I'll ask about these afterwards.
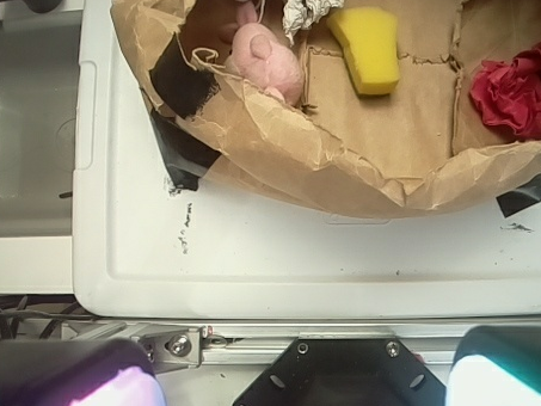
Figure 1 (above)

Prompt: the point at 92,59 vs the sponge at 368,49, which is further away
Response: the point at 92,59

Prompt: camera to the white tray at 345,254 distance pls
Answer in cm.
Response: about 26.5 cm

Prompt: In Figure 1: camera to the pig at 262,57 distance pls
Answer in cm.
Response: about 23.4 cm

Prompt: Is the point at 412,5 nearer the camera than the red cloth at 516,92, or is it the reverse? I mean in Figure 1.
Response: the red cloth at 516,92

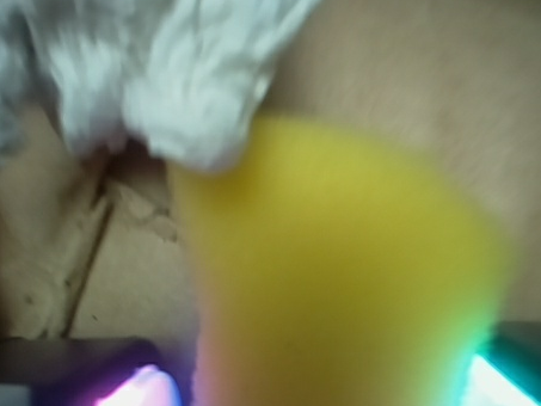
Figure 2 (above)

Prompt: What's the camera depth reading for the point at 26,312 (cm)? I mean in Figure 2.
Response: about 6.5 cm

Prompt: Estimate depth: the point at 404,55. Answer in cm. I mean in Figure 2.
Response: about 7.1 cm

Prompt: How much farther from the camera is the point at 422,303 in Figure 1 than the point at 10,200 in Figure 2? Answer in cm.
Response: 19.2 cm

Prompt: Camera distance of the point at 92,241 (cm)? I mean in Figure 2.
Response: about 6.7 cm

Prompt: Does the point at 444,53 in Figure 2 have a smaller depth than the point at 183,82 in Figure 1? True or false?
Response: true

